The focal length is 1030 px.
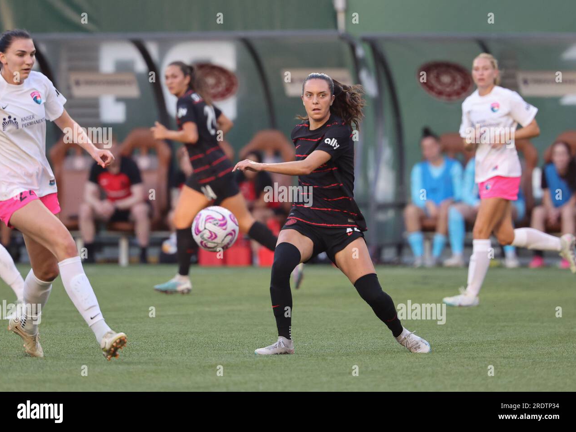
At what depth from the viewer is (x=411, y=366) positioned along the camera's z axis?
5863 millimetres

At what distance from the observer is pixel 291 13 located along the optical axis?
15.9 m

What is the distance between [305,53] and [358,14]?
1.09 meters

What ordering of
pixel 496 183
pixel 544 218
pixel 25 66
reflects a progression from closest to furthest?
pixel 25 66 → pixel 496 183 → pixel 544 218

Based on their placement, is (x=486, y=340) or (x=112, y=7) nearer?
(x=486, y=340)

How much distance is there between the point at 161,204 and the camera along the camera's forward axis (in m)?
15.9

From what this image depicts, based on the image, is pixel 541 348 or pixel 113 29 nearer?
pixel 541 348

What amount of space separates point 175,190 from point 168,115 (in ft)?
5.43

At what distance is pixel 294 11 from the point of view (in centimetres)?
1595

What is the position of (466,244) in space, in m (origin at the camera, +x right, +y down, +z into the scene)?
(2.72, 0.43, 15.67)

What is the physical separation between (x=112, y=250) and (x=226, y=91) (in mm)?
3338

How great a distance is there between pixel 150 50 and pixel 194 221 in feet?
24.2

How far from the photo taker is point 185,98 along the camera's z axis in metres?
10.7

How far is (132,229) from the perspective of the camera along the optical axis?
1549cm

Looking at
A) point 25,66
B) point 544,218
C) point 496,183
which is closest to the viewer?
point 25,66

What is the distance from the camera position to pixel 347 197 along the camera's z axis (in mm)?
6555

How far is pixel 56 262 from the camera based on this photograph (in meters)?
6.47

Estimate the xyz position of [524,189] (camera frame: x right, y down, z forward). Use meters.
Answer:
(3.46, -0.39, 15.09)

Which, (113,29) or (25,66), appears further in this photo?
(113,29)

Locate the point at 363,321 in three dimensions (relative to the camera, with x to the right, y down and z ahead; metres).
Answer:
(0.62, 0.86, 8.43)

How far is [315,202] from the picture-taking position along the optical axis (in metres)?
6.52

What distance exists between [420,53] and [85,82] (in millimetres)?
5428

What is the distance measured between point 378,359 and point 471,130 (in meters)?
3.90
